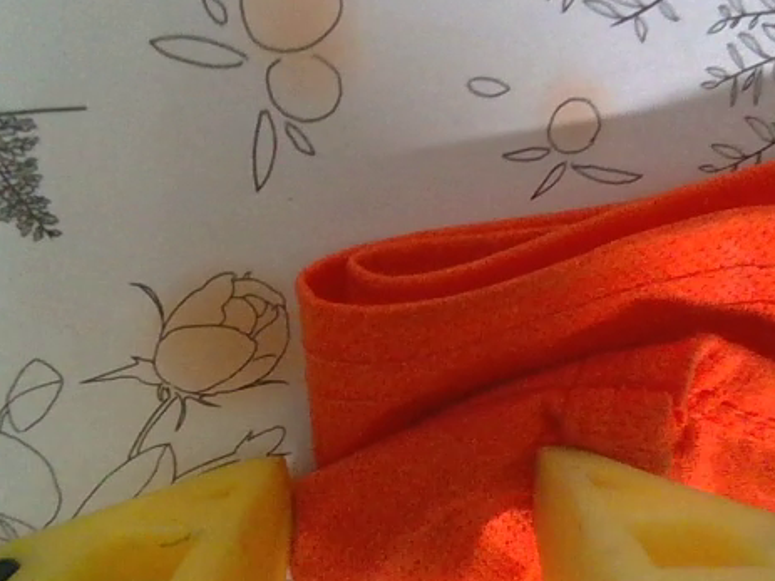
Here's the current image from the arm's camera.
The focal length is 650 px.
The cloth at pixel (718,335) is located 5 centimetres from the end effector's fingertips.
